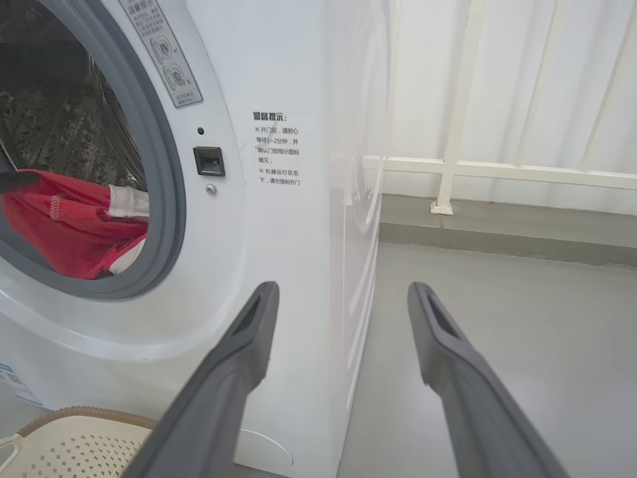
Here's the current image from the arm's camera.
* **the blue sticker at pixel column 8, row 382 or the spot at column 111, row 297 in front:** the spot at column 111, row 297
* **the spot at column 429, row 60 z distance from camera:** 1.047 meters
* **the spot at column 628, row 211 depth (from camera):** 1.108 meters
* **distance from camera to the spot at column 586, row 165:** 0.999 meters
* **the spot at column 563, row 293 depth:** 0.847 meters
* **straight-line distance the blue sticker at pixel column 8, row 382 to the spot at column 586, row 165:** 1.544 meters
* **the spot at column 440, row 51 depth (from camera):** 1.029 meters
